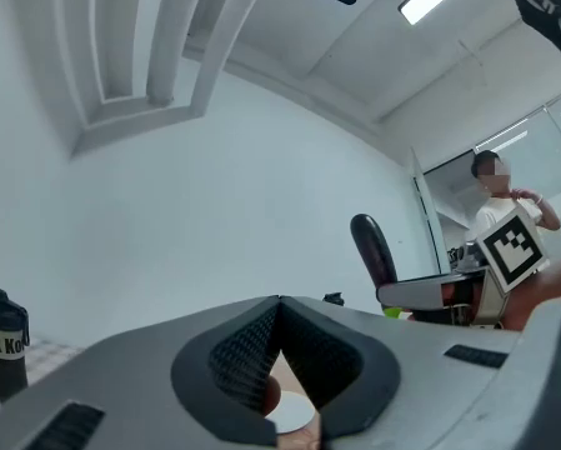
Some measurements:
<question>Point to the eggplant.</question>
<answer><372, 253></answer>
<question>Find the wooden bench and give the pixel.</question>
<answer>There isn't a wooden bench in this view.</answer>
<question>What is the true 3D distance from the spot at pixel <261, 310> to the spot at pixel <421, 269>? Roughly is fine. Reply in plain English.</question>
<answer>Roughly 2.4 metres.</answer>
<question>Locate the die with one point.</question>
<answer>I'd need a view that shows the die, and this one doesn't.</answer>
